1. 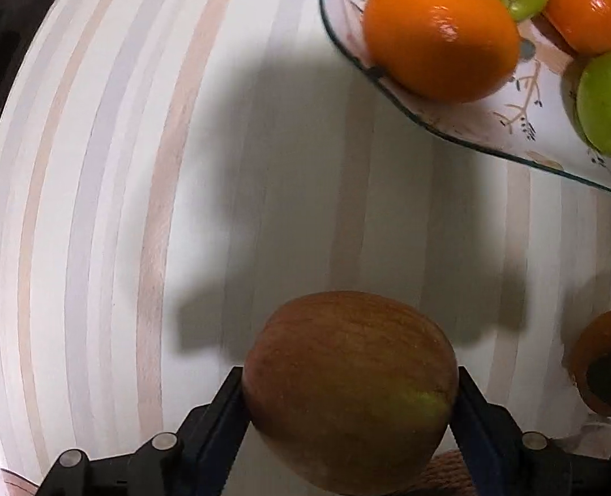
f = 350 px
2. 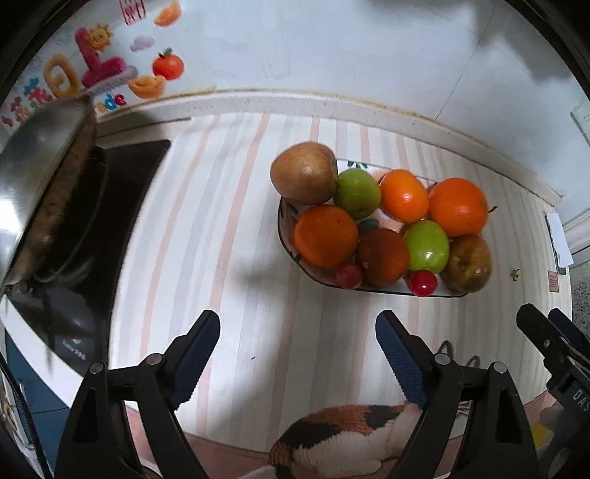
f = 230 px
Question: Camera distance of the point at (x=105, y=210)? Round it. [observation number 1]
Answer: The depth is 15 cm.

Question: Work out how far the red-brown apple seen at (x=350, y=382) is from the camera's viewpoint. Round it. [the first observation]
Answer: 8 cm, roughly.

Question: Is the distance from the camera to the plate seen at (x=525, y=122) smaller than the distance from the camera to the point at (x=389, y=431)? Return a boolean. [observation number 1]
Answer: False

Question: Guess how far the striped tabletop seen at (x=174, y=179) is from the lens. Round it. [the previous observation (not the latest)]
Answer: It's about 15 cm away.

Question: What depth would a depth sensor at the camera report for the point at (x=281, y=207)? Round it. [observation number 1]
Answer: About 15 cm from the camera.

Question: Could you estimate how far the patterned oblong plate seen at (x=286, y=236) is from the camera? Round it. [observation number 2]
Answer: 23 cm or so.

